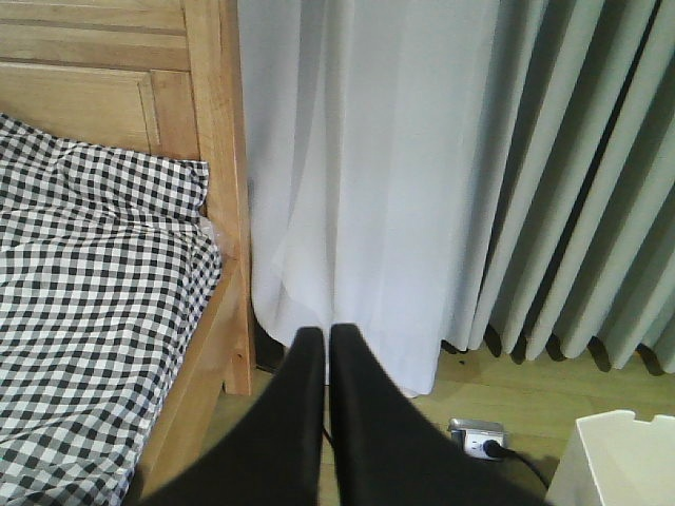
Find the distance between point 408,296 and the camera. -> About 106.8 cm.
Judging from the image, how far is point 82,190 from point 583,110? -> About 90.6 cm.
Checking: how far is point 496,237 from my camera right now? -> About 115.1 cm.
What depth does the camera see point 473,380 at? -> About 129.8 cm.
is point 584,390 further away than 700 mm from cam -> Yep.
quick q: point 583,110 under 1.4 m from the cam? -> Yep.
